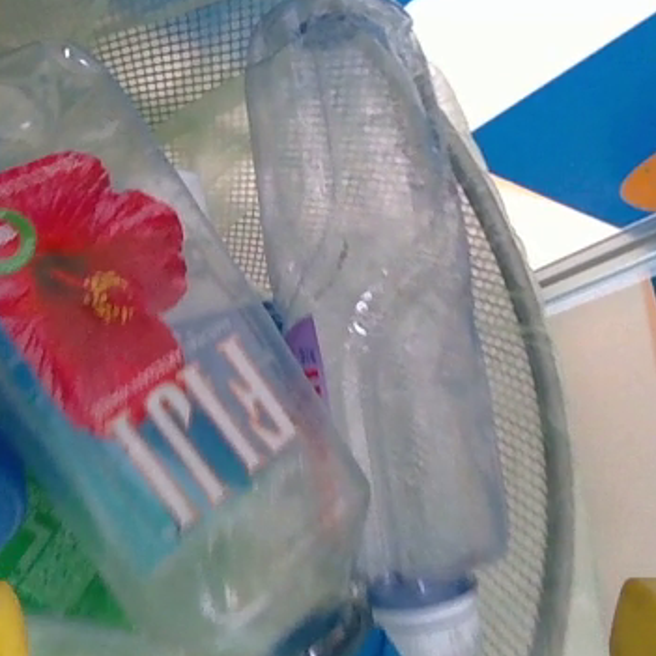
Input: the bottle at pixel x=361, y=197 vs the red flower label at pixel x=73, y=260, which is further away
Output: The bottle.
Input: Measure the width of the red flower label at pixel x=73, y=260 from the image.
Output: 40 millimeters.
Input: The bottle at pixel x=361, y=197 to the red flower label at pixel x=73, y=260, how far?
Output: 88 millimeters.
